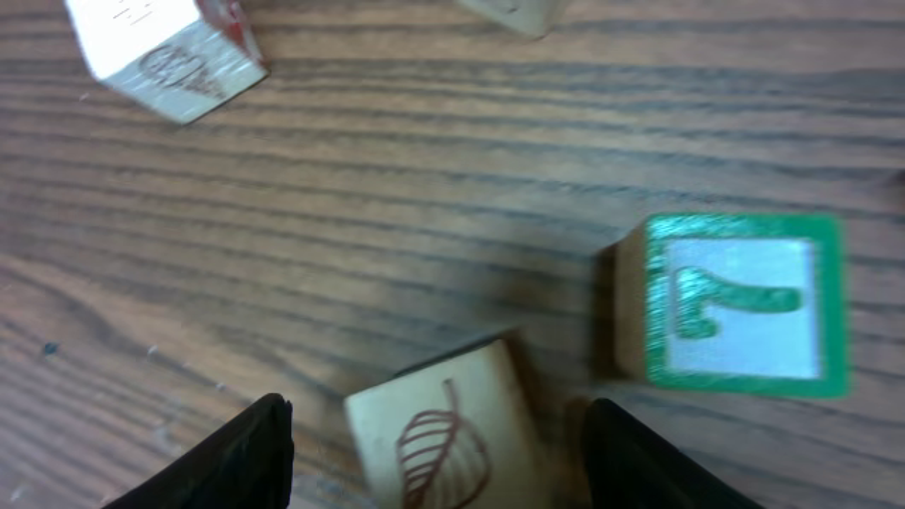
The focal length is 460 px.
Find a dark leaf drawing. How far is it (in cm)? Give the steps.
Location: (441, 447)
Opposite edges: (398, 450), (482, 440)
Span in pixels = √((482 − 398)² + (450 − 440)²) = 85 px
Physical span ≈ 1.5 cm
Depth = focal length × physical span ÷ span in pixels = 460 × 1.5 ÷ 85 = 8.1 cm
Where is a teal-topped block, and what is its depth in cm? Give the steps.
Location: (730, 296)
Opposite edges: (732, 215), (732, 390)
Span in pixels = 390 − 215 = 175 px
Physical span ≈ 2.8 cm
Depth = focal length × physical span ÷ span in pixels = 460 × 2.8 ÷ 175 = 7.4 cm
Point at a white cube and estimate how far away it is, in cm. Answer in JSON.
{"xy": [171, 51], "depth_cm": 11.1}
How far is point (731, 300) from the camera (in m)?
0.07
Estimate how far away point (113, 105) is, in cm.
14.4
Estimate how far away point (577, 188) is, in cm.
11.2
